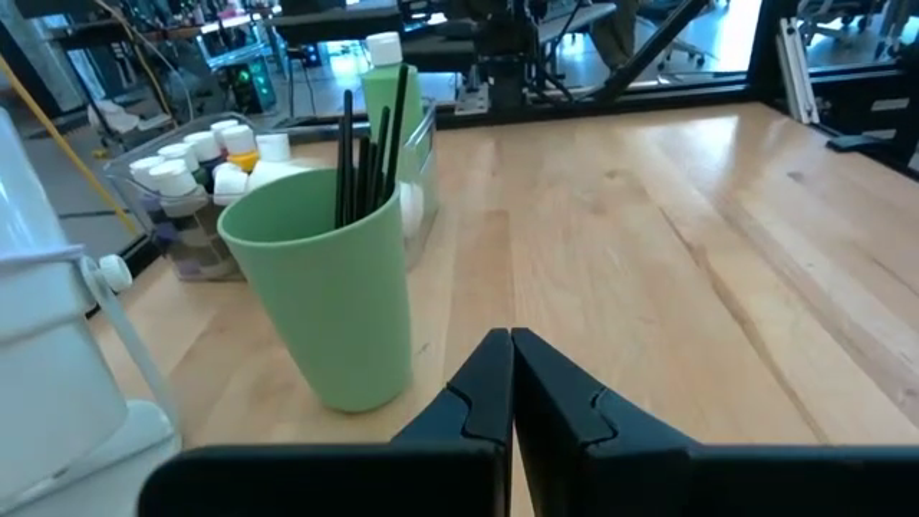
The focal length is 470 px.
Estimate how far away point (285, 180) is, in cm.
25.7
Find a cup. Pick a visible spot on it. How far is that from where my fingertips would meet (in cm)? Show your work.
Where the fingertips would meet: pixel (506, 344), depth ≈ 11.0 cm
Cup: pixel (329, 293), depth ≈ 21.7 cm
Ahead = object depth - fingertip depth = 21.7 - 11.0 = 10.7 cm
Right of the fingertips ≈ -7.2 cm
Down from the fingertips ≈ -0.5 cm
Distance = √(ahead² + right² + down²) = √(10.7² + (-7.2)² + (-0.5)²) = 12.9 cm
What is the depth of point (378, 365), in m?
0.257
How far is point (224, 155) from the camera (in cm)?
45.2
